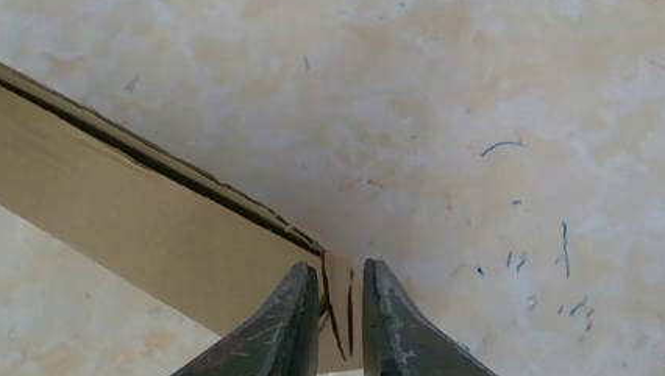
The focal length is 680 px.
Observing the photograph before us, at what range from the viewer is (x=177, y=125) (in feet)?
1.114

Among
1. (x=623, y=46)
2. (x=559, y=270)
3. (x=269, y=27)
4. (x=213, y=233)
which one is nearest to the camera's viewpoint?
(x=213, y=233)

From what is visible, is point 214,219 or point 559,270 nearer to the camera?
point 214,219

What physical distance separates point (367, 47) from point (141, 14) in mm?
123

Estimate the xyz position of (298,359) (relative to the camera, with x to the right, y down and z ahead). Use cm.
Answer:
(-0.5, 2.6, 10.2)

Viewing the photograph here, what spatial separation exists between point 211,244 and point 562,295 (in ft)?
0.577

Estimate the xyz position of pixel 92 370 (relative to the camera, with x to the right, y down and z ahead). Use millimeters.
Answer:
(-109, 84, 313)

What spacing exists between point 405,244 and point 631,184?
0.344 feet

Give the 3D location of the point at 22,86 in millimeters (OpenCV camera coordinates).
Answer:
(-90, -30, 199)

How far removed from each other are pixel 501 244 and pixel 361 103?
9.5cm

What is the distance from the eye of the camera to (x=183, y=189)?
0.181 m

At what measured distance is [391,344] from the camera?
3.84 inches

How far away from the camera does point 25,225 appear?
1.107 feet

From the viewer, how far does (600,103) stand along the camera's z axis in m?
0.309

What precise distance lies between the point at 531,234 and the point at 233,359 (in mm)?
231

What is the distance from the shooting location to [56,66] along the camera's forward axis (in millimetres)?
360

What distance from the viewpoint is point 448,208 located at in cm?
30.7

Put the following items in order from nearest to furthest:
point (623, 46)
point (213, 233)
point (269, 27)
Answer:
point (213, 233) < point (623, 46) < point (269, 27)

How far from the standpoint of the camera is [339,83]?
0.332m

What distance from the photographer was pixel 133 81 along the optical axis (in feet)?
1.147

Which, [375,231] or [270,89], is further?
[270,89]

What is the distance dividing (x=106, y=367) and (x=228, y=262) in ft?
0.553
